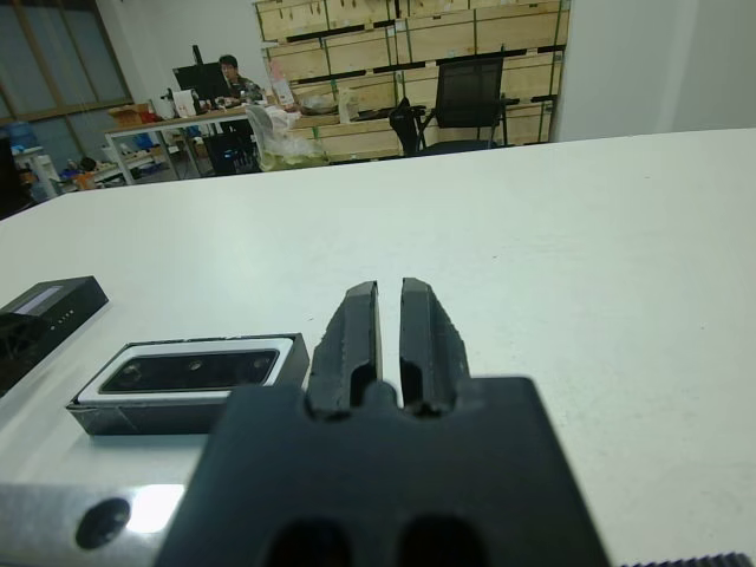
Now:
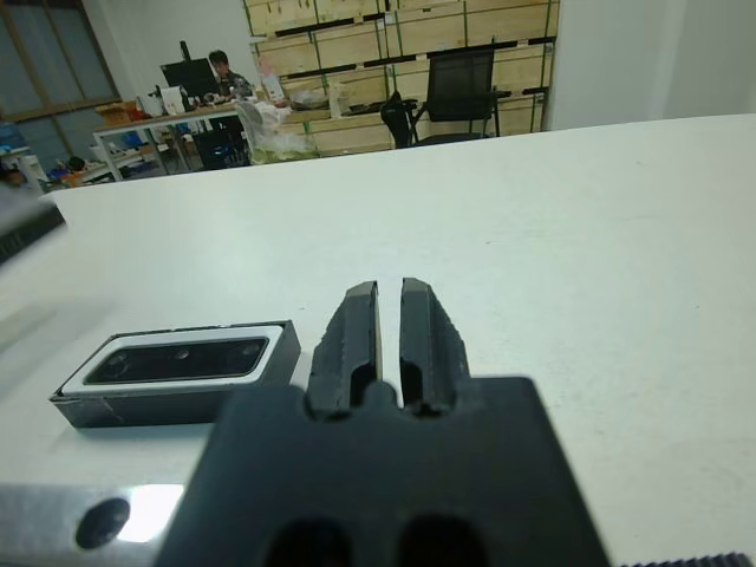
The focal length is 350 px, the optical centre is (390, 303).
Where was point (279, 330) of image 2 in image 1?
[289, 343]
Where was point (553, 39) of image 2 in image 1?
[562, 48]
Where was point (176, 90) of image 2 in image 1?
[188, 93]
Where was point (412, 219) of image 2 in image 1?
[420, 230]
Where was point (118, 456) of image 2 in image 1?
[132, 464]
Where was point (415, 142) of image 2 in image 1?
[422, 148]
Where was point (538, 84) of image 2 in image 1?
[546, 92]
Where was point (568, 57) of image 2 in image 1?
[577, 65]
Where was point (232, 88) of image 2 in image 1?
[242, 92]
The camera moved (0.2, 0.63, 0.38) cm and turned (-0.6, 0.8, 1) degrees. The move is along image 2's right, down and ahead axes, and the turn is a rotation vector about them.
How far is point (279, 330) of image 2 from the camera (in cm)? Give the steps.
Match in image 1: (289, 343)
Lens distortion: small
Without the rotation = (289, 343) rotated by (0.6, -0.8, -1) degrees = (284, 341)
Shift in y = 341 - 330 = 11 px
Pixels from centre = 341 - 303 = 38 px
Depth = (focal length × move down - pixels from centre × move ahead) / shift = (350 × 0.63 - 38 × 0.38) / 11 = (220.5 - 14.44) / 11 = 206.06 / 11 = 18.7 cm
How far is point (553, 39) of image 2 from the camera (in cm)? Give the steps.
Match in image 1: (562, 48)
Lens distortion: small
Without the rotation = (562, 48) rotated by (0.6, -0.8, -1) degrees = (553, 41)
Shift in y = 41 - 39 = 2 px, too small to triangulate
Depth by eye ≈ 216.7 cm
